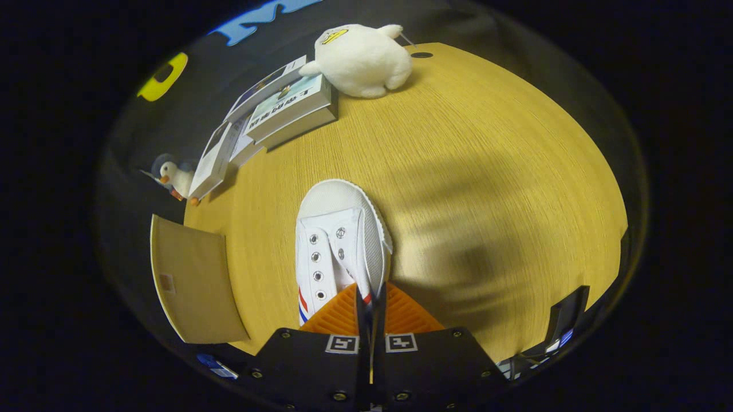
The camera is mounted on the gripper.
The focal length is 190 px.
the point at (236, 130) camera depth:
35.1cm
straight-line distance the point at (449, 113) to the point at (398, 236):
19.9cm
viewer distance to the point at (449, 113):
20.4cm
